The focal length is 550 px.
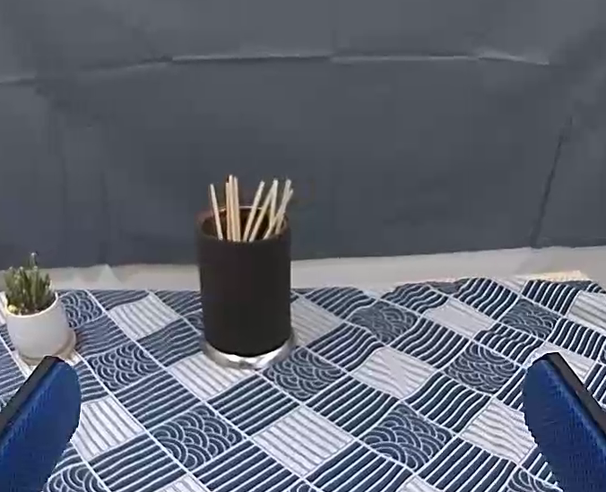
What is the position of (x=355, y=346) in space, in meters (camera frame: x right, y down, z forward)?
(0.064, 0.123, 0.670)

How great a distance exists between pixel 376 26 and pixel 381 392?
1.525ft

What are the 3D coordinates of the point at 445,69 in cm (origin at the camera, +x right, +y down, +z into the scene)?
(19.9, -24.3, 72.3)

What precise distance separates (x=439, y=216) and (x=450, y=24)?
0.948 feet

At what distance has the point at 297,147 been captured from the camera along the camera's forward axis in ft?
2.506

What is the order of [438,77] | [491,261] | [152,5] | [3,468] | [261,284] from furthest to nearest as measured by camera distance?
[491,261] > [438,77] > [152,5] > [261,284] > [3,468]

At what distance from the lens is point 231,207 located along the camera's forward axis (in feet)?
2.125

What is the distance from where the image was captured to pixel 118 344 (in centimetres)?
66.6

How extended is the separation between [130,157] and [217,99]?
0.152 metres

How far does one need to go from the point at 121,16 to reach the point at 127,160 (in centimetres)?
20.6

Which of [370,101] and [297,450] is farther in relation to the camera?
[370,101]

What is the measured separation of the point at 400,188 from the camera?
0.802m

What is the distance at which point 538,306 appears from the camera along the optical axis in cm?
72.9

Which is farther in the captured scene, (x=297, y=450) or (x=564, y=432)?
(x=297, y=450)

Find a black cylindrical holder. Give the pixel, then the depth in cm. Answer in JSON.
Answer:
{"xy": [245, 288], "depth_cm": 59.7}

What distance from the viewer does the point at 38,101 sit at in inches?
27.86

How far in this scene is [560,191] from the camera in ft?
2.693

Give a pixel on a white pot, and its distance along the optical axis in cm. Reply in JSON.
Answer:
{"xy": [38, 323], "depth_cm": 59.6}

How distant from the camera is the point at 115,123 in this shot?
2.395 ft
